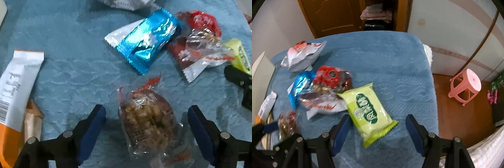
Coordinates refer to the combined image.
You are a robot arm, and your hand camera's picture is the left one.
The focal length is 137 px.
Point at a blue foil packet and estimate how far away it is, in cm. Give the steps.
Position in the image: (148, 41)
Edges: (137, 25), (161, 48)
Size in the image = √((161 − 137)² + (48 − 25)²) = 33 px
Physical size ≈ 3.1 cm
Distance = focal length × physical size ÷ size in the image = 137 × 3.1 ÷ 33 = 12.9 cm
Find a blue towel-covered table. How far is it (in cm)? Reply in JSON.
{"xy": [57, 46], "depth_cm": 12.2}
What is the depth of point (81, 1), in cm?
14.6
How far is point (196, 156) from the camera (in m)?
0.114
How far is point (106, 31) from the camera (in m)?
0.139
